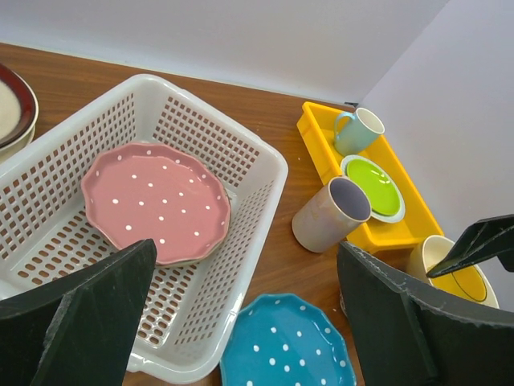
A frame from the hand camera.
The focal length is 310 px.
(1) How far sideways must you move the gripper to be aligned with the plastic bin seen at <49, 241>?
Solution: left 24.0 centimeters
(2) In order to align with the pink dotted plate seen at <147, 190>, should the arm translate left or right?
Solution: left
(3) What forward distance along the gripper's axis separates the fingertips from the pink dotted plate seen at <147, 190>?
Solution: 21.1 centimeters
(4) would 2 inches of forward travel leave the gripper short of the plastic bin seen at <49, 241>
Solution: yes
